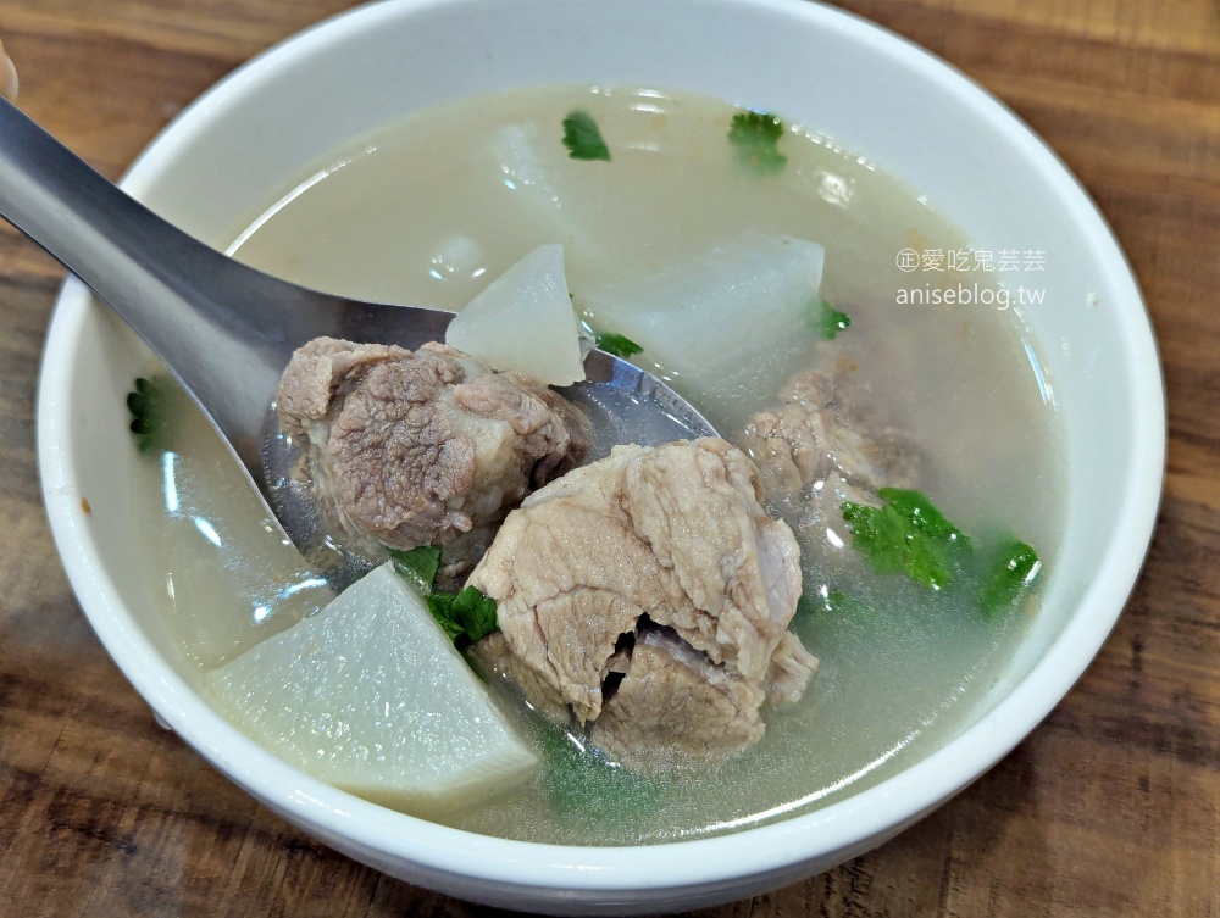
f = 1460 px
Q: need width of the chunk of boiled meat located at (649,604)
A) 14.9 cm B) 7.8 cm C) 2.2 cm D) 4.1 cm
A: D
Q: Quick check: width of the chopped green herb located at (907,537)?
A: 1.2 cm
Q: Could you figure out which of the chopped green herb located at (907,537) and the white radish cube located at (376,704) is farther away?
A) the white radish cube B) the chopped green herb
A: B
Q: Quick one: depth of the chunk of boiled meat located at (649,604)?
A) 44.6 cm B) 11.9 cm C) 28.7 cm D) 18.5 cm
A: D
